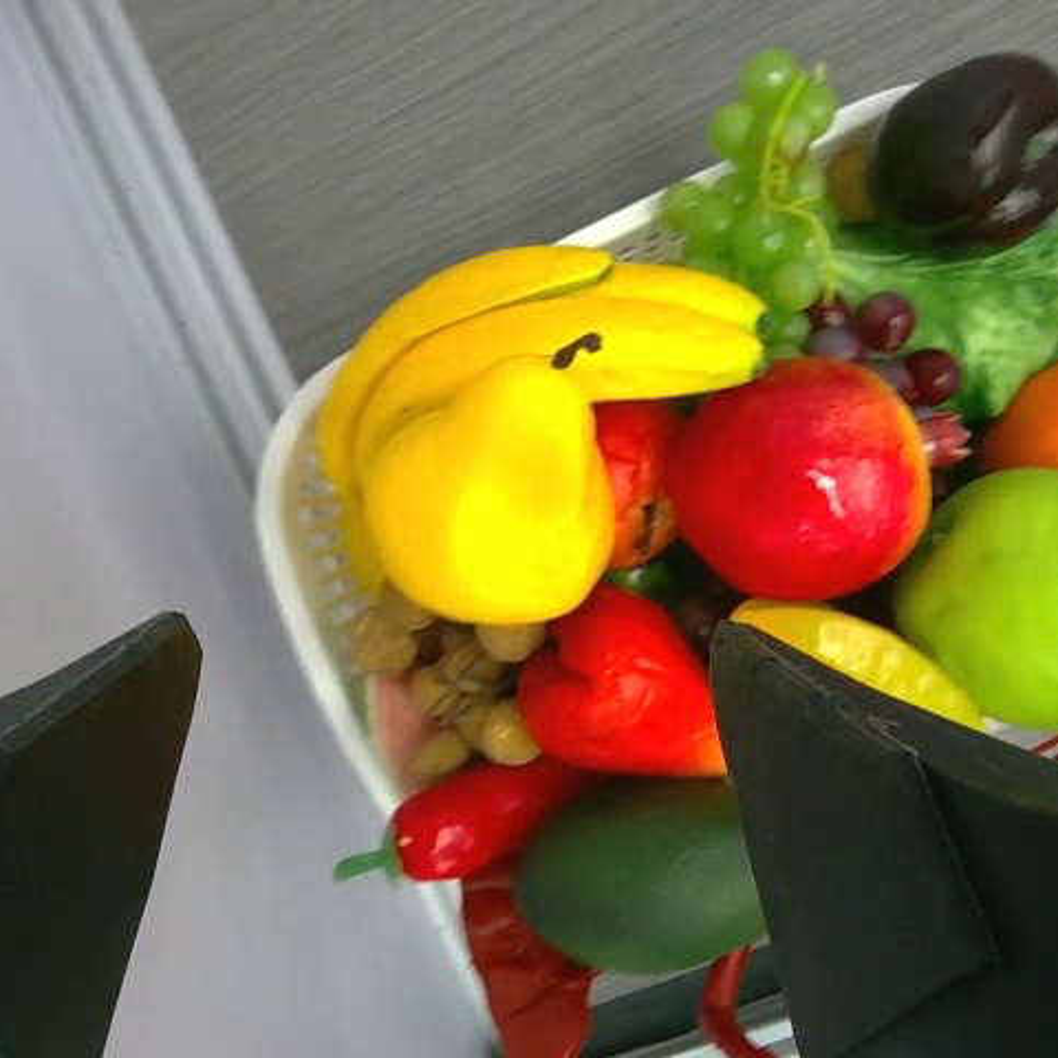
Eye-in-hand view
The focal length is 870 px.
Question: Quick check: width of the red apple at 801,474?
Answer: About 7.4 cm across.

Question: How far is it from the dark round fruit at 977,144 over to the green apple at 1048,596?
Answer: Roughly 14.5 cm.

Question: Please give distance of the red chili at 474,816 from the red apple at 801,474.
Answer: roughly 15.3 cm

